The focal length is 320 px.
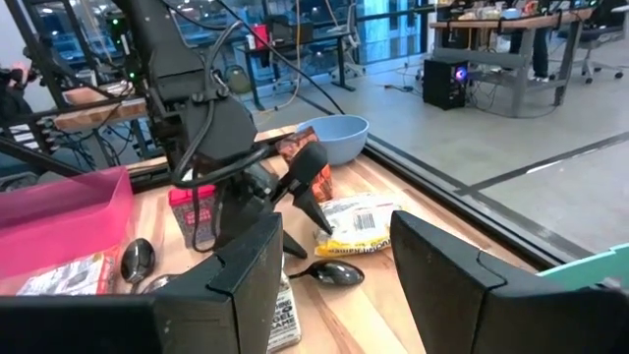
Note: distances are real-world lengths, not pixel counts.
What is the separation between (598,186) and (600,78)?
9.021ft

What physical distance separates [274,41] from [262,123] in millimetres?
1477

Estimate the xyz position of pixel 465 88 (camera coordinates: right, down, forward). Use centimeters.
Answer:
(159.2, -89.8, 332.2)

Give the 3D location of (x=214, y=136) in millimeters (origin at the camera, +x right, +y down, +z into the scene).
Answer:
(-90, -35, 293)

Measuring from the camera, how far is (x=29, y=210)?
0.58 meters

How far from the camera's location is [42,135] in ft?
4.86

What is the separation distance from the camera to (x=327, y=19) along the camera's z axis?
465.0 centimetres

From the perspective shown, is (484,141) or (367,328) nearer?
(367,328)

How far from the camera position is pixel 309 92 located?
15.211 ft

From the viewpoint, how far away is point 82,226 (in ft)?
1.50

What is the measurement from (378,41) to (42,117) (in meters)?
4.66

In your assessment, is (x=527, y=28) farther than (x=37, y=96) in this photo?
Yes

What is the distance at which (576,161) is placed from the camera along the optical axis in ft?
7.21

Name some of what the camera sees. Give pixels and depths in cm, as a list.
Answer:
- packet (360, 226): 42.3 cm

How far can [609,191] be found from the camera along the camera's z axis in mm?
1867

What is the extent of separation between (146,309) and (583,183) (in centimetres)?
257.7

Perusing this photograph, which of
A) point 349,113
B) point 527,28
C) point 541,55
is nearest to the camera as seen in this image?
point 527,28

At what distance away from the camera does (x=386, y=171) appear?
1.984 feet
